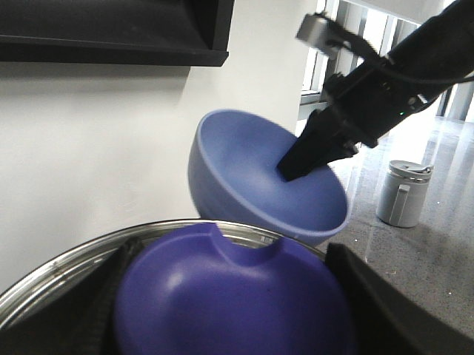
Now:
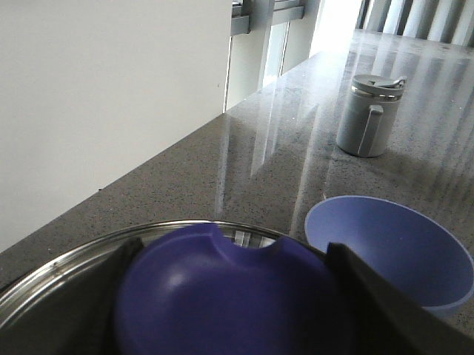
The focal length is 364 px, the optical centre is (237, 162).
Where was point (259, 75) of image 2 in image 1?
hidden
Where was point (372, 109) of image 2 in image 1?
[400, 187]
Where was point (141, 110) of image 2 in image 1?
hidden
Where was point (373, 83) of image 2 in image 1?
[406, 168]
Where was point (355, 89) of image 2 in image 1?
[390, 171]
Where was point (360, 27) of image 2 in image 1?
[441, 115]
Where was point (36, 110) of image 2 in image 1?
[167, 166]
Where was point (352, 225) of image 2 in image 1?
hidden
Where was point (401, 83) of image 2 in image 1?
[428, 169]
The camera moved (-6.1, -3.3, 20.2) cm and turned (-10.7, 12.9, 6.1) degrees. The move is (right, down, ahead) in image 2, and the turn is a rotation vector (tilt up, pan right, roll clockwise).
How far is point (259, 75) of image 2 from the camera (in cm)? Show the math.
Match in image 1: hidden, so can't triangulate
Estimated depth ≈ 161.6 cm
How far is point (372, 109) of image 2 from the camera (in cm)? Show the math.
Match in image 1: (400, 187)
Lens distortion: small
Corrected for the turn = (400, 187) rotated by (10.7, -12.9, -6.1) degrees = (308, 107)
Shift in x = 308 − 372 = -64 px
Pixels from centre = 308 − 237 = 71 px
Depth = (focal length × move right − pixels from centre × move ahead) / shift = (364 × (-6.1) − 71 × 20.2) / (-64) = (-2220.4 − 1434.2) / (-64) = -3654.6 / (-64) = 57.1 cm
